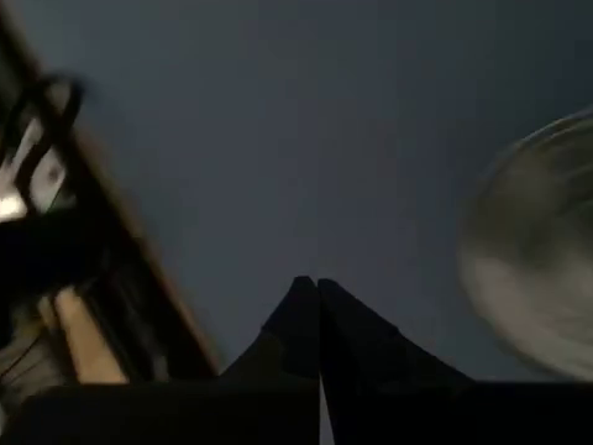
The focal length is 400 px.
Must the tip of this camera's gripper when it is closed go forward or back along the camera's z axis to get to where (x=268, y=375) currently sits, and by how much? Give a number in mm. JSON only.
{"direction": "back", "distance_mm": 52}

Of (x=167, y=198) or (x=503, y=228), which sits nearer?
(x=503, y=228)

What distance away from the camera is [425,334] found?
18.1 centimetres

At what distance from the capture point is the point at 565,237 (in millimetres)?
146

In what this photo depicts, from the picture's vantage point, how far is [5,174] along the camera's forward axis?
30.2cm

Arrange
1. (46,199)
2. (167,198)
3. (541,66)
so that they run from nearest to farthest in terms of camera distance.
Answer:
1. (541,66)
2. (167,198)
3. (46,199)

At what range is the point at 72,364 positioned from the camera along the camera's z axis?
344 mm

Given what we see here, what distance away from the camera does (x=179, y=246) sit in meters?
0.25

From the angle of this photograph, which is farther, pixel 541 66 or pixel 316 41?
pixel 316 41

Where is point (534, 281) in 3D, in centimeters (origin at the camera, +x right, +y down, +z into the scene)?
(9.0, 2.2, 15.4)

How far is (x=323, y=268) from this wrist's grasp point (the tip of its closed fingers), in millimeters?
90

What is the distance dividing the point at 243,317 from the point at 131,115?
141mm

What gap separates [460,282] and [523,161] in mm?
53

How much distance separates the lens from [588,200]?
141 mm

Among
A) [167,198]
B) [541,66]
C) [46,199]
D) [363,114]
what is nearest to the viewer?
[541,66]

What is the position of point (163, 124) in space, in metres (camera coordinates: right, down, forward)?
(-0.078, -0.058, 0.232)

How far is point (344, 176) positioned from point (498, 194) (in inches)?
2.48

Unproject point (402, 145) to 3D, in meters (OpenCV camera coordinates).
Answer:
(0.043, -0.032, 0.167)

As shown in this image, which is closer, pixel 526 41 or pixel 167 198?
pixel 526 41

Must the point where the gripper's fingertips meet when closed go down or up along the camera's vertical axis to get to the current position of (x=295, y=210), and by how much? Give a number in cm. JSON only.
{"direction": "up", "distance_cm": 2.6}

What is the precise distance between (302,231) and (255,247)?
32 millimetres

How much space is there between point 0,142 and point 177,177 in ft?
0.59

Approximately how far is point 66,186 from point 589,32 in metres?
0.30

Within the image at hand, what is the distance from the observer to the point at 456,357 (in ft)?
0.58

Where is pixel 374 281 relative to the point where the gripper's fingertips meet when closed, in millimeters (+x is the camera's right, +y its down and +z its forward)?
(31, 7, 78)

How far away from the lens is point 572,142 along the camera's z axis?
0.14 metres

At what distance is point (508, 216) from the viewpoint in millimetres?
154
